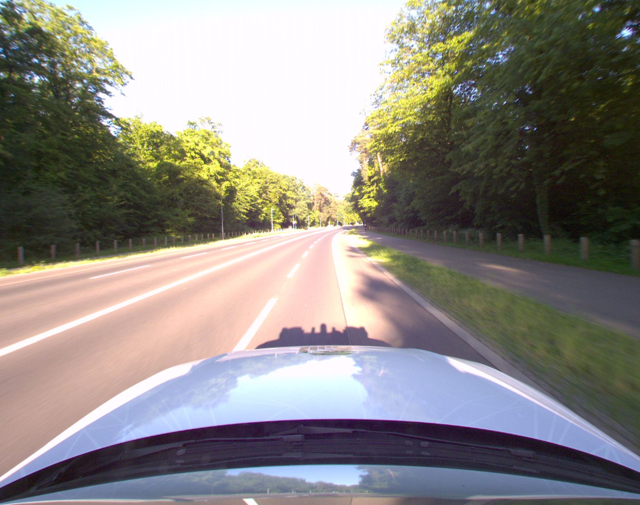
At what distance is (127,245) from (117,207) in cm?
330

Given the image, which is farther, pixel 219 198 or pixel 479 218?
pixel 219 198

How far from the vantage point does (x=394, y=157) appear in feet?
82.5

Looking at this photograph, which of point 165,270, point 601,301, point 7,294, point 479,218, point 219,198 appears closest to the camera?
point 601,301

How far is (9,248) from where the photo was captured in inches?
631

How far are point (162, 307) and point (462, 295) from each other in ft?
19.2

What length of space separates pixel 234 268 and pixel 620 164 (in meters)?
15.9

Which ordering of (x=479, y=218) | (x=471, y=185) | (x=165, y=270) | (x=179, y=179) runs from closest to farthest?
(x=165, y=270), (x=471, y=185), (x=479, y=218), (x=179, y=179)

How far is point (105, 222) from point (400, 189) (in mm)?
31640

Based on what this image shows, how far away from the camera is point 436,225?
24.1 metres

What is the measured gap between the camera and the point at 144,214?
2967 cm

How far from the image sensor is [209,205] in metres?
37.7

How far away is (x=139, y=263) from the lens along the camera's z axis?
553 inches

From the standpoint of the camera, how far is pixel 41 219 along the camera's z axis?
56.5 ft

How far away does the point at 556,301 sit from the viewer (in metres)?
6.03

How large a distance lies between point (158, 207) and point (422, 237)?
25210 mm

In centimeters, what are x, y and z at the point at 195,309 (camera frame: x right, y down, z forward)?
(-233, 104, 613)

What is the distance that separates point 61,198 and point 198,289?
16.1 metres

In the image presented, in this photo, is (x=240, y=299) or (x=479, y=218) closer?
(x=240, y=299)

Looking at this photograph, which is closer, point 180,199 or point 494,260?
point 494,260

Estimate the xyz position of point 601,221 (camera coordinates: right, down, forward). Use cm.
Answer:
(1048, -116, 1188)

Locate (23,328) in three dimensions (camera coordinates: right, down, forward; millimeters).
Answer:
(-4680, 1162, 5217)

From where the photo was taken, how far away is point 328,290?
7589mm
